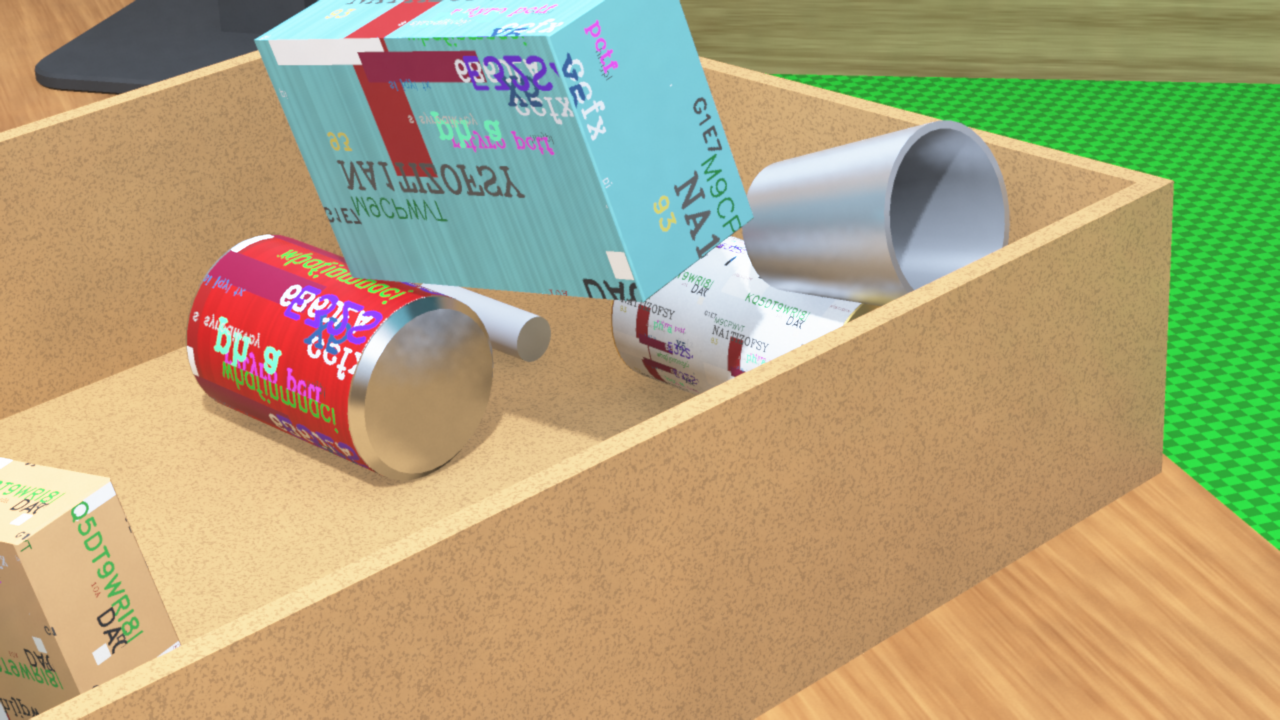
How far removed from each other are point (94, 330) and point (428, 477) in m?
0.182

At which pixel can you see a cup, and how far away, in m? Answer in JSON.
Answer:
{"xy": [847, 214], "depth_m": 0.991}

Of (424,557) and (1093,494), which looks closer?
(424,557)

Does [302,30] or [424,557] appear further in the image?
[302,30]

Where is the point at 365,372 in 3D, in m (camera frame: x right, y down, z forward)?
(-0.103, 0.005, 1.032)

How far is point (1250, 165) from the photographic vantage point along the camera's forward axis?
306.5 cm

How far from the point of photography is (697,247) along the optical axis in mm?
966

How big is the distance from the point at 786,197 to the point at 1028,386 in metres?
0.119

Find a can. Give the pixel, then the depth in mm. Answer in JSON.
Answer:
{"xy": [340, 356], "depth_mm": 1038}

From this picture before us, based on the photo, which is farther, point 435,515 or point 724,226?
point 435,515

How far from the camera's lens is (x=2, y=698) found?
840 millimetres

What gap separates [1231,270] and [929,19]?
69.5 cm

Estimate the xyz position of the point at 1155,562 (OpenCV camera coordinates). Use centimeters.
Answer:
(18.7, 7.3, 99.2)

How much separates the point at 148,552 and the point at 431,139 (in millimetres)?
191

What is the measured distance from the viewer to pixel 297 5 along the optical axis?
5.142ft

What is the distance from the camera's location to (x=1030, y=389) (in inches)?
38.37

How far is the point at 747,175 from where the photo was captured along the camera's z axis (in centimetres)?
115.1

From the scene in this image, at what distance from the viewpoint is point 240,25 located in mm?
1585

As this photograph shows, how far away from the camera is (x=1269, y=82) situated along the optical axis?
3.311 meters
